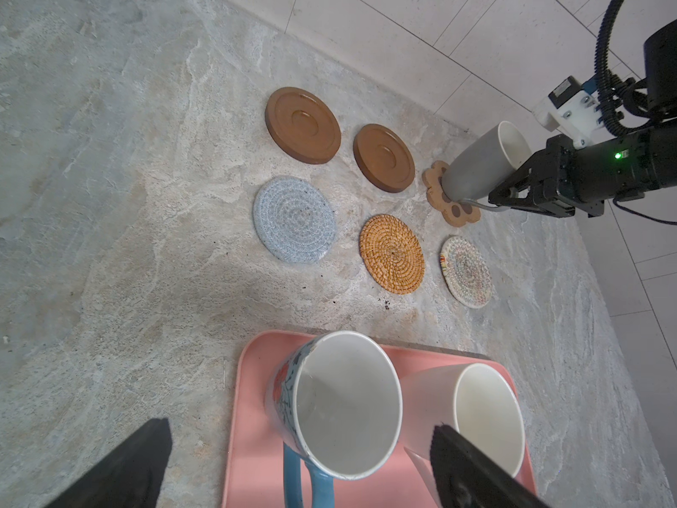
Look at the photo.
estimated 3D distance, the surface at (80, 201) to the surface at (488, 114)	72 cm
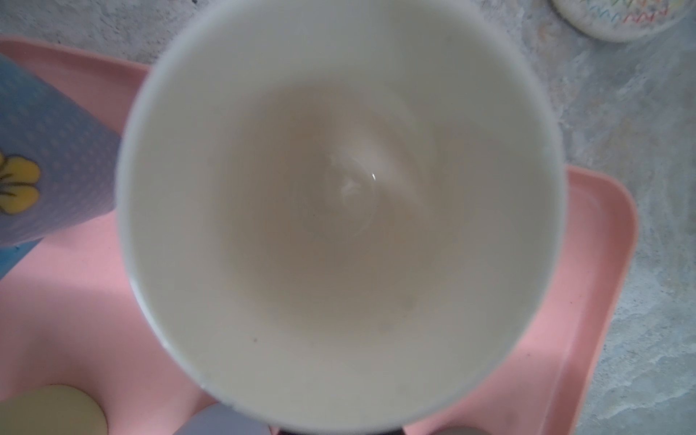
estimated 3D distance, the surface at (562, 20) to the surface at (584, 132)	6 cm
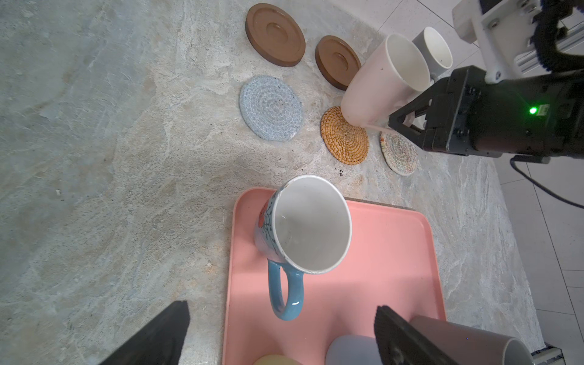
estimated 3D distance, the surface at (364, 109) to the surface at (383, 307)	28 cm
